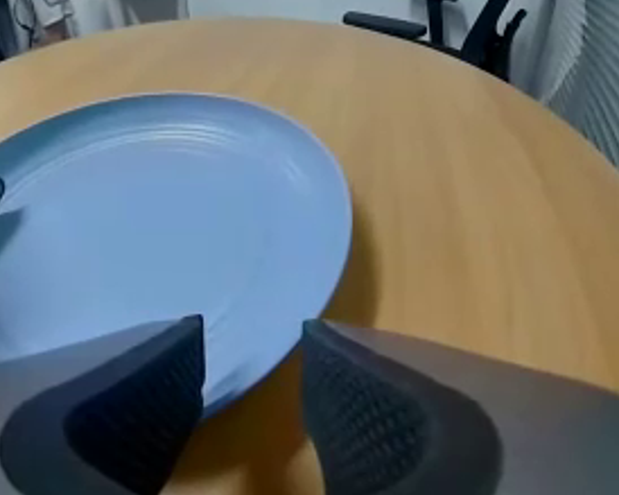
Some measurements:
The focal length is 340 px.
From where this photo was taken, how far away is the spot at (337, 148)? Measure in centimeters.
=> Its depth is about 26.3 cm.
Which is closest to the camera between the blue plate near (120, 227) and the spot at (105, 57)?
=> The blue plate near (120, 227) is nearer the lens.
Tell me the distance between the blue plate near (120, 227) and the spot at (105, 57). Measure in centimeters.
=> 41.8 cm or so.
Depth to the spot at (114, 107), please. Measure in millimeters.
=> About 182 mm from the camera.
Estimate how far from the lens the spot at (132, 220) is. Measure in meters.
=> 0.170 m or so.
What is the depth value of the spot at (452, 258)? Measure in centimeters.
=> About 19.9 cm from the camera.
